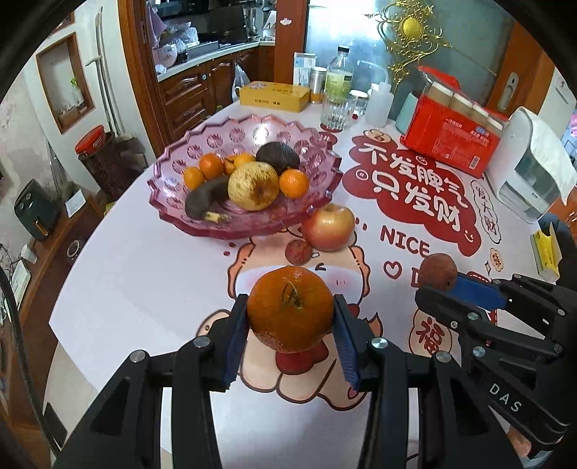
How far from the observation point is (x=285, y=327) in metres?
0.095

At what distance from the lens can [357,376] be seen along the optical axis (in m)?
0.067

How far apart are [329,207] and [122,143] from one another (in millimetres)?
1401

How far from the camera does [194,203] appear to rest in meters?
0.253

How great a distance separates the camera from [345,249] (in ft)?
0.977

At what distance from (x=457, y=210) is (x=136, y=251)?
597mm

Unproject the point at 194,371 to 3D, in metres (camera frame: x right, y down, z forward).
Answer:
(-0.031, 0.043, 0.061)

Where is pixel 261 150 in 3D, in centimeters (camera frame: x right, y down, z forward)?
(-3.9, -14.3, 31.5)

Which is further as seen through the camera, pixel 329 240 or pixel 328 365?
pixel 329 240

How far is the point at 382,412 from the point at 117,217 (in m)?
0.431

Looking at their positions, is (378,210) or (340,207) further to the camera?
(378,210)

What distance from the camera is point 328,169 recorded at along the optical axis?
299 millimetres

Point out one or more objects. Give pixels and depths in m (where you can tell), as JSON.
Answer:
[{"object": "red package", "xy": [452, 144], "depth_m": 0.394}, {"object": "orange mandarin", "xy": [290, 308], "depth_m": 0.095}, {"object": "yellow box", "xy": [274, 95], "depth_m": 0.488}, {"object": "red apple", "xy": [328, 227], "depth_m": 0.252}, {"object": "small red fruit", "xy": [298, 251], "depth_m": 0.264}, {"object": "pink glass fruit bowl", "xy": [180, 169]}]

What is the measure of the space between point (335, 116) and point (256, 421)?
582 millimetres

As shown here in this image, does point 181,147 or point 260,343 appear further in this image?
point 181,147

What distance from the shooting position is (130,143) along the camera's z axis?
100.5 cm

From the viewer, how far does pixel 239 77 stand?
1.420 metres

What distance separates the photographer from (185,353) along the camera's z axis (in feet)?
0.226
